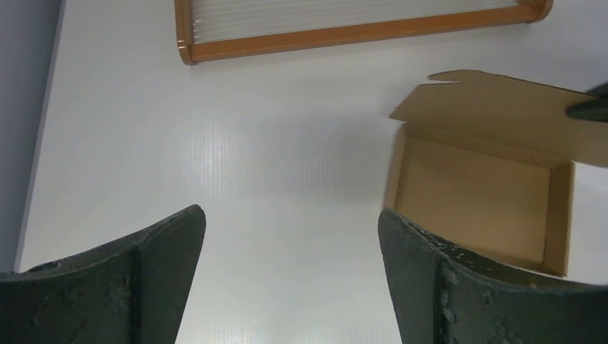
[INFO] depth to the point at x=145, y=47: 419 mm.
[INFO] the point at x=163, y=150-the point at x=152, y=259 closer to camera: The point at x=152, y=259.
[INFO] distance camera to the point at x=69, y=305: 63 mm.
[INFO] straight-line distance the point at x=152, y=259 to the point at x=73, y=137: 386 mm.
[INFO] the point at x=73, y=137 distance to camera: 388 mm.
